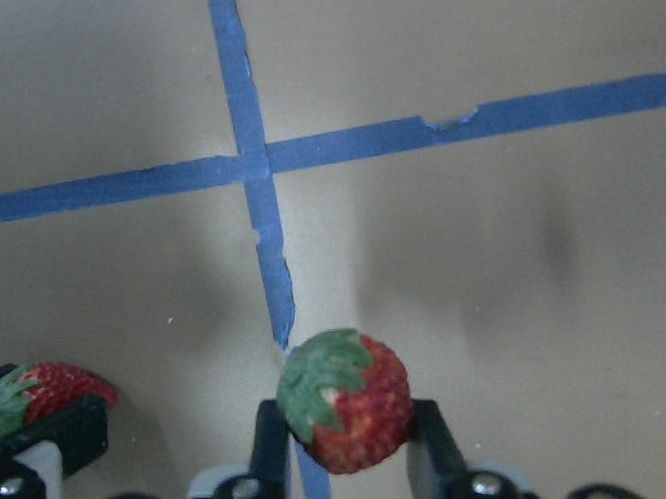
**What's the red strawberry at pixel [345, 401]'s width in mm?**
around 31 millimetres

**What's the camera depth reading for the red strawberry at pixel [345, 401] in mm?**
around 134 millimetres

